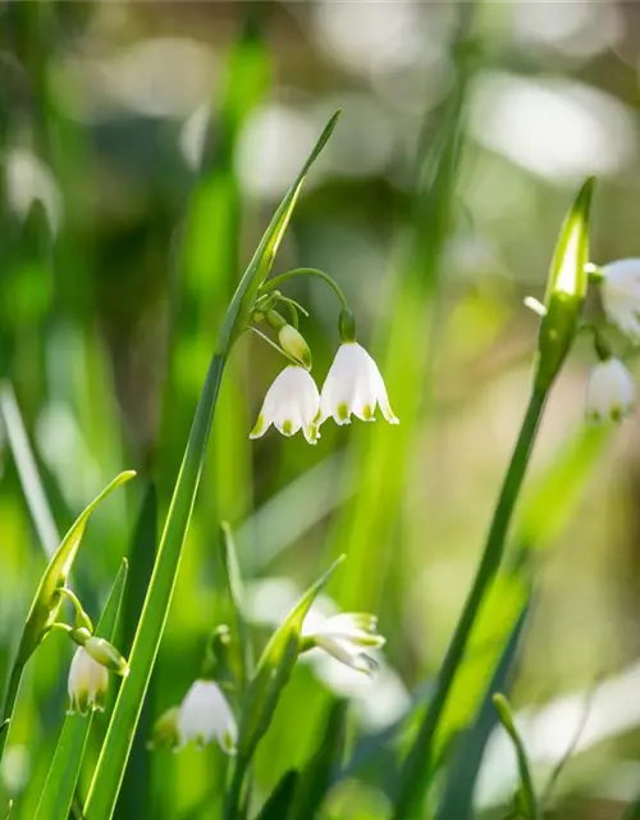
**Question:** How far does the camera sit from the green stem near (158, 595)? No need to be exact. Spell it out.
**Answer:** Fifty-one centimetres.

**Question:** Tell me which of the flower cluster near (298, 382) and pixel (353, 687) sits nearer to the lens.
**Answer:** The flower cluster near (298, 382).

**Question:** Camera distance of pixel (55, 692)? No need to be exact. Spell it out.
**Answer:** Seventy-three centimetres.

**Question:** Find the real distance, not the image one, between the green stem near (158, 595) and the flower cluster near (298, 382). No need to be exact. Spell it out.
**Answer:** Seven centimetres.

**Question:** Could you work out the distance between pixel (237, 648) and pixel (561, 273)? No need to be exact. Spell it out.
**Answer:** Sixteen centimetres.

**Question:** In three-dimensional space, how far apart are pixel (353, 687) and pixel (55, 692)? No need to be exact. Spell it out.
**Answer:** Twelve centimetres.

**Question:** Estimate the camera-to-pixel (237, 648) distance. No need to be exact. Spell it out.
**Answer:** Fifty-nine centimetres.

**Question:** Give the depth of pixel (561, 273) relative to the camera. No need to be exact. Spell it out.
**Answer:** Fifty-six centimetres.

